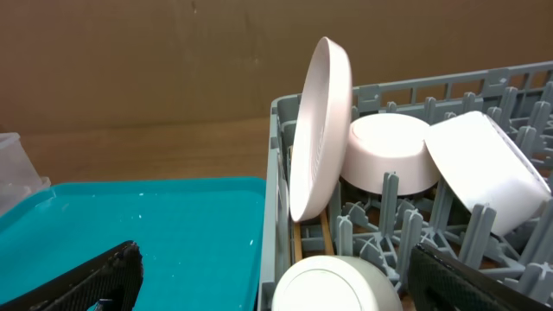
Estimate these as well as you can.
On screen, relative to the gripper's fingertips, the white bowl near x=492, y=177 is higher.
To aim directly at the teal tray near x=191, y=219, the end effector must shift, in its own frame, down.
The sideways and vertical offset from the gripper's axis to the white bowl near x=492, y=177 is 0.168 metres right and 0.034 metres down.
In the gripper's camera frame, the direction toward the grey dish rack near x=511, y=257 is down.
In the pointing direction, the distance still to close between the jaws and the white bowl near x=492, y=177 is 0.117 metres.
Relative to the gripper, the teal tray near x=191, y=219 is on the left.
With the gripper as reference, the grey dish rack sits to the right.
